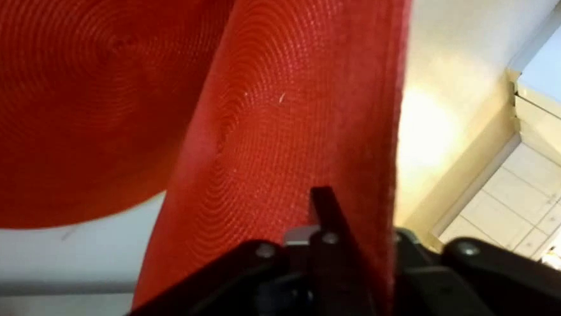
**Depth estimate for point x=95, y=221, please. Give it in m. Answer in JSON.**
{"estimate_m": 0.450}

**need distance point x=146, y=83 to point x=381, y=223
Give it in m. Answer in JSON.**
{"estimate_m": 0.301}

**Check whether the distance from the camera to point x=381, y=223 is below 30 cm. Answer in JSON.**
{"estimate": true}

